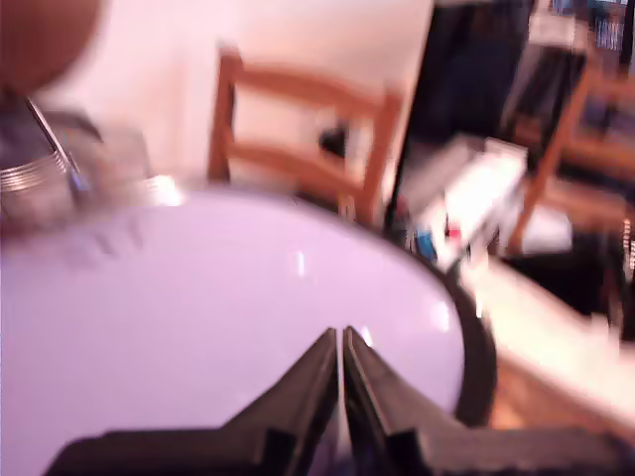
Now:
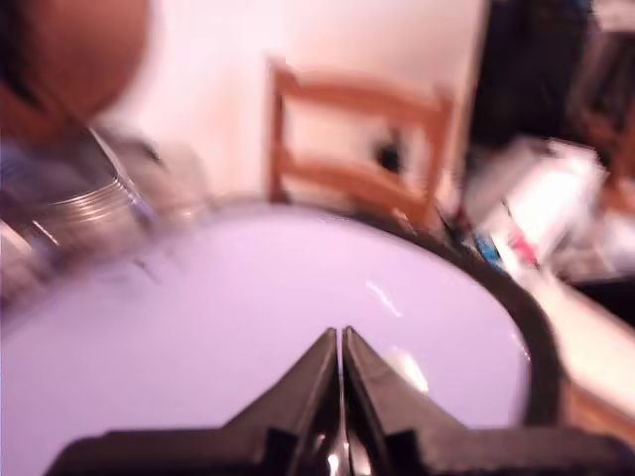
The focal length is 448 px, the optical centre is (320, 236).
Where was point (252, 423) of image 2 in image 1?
on the gripper
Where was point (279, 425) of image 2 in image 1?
on the gripper
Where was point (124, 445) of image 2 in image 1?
on the gripper
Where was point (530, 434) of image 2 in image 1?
on the gripper
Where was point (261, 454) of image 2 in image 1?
on the gripper
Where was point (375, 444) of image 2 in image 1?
on the gripper
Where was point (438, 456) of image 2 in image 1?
on the gripper
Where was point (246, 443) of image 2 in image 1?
on the gripper
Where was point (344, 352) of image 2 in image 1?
on the gripper
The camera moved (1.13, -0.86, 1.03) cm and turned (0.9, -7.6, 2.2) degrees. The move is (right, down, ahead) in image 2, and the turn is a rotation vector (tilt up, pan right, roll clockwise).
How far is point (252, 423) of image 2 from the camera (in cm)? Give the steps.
Match in image 1: it moves with the camera, so can't triangulate
Depth ≈ 8.1 cm
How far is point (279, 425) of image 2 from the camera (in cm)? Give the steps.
Match in image 1: it moves with the camera, so can't triangulate
Depth ≈ 8.0 cm
